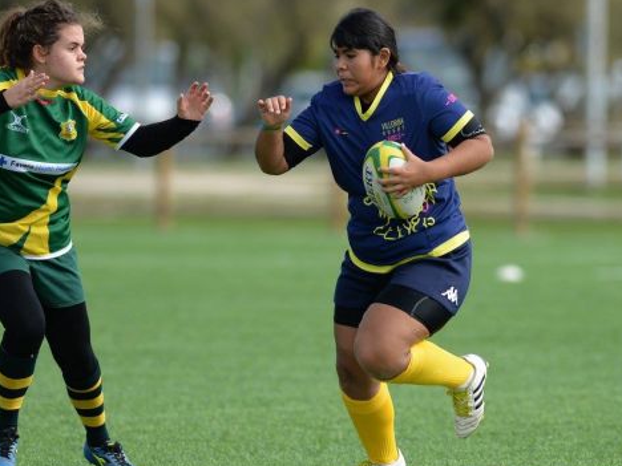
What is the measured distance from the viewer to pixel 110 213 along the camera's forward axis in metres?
46.2

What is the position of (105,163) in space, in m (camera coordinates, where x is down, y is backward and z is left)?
(-1.50, -69.35, 4.47)

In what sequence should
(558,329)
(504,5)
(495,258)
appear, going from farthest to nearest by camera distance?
(504,5), (495,258), (558,329)

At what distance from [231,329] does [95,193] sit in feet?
89.4

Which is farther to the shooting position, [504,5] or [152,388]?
[504,5]

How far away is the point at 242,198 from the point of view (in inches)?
1940

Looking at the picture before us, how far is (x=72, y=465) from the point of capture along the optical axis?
13.5 metres

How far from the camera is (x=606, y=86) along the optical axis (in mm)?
76803

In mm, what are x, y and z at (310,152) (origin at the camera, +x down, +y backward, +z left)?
(-322, -12657, 3)

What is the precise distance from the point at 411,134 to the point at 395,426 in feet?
11.5

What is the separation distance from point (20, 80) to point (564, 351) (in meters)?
8.96

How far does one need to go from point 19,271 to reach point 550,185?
38919mm

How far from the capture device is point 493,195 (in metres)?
48.2

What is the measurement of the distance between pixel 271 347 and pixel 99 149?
5646cm

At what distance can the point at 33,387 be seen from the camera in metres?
17.8

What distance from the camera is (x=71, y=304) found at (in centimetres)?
1283

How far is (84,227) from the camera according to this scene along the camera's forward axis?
42.3m

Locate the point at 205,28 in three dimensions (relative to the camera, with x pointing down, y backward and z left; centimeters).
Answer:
(-508, -7918, 262)

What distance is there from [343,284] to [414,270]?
1.44 ft

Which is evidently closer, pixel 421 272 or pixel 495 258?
pixel 421 272

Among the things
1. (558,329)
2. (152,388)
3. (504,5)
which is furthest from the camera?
(504,5)

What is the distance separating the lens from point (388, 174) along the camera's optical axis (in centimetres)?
1160

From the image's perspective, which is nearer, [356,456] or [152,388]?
[356,456]
